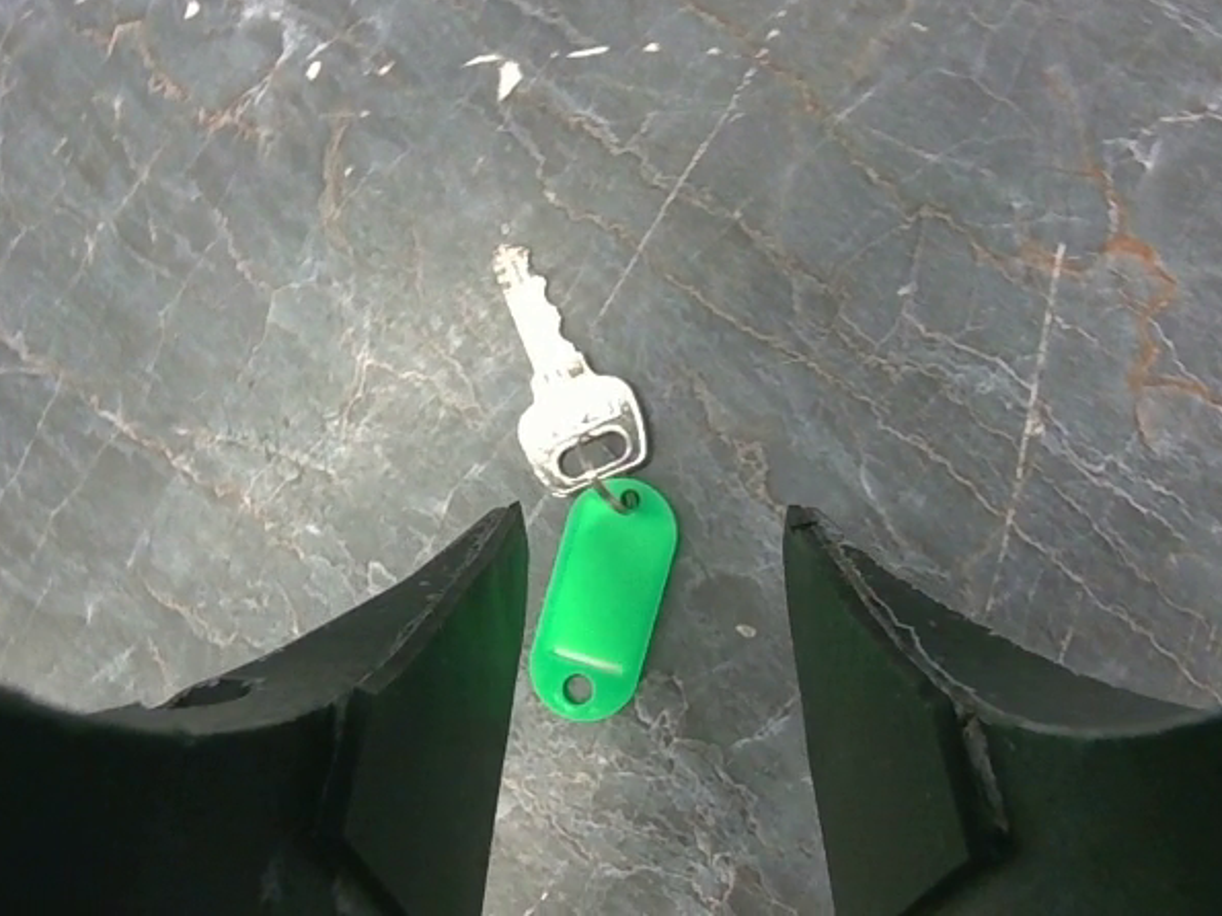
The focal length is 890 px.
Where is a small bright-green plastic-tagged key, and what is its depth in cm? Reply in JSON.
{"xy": [615, 547], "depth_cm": 17.2}
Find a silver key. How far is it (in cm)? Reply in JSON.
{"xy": [586, 407], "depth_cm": 17.8}
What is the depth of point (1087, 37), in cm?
17.4
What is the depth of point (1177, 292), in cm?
17.1
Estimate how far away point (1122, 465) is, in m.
0.170
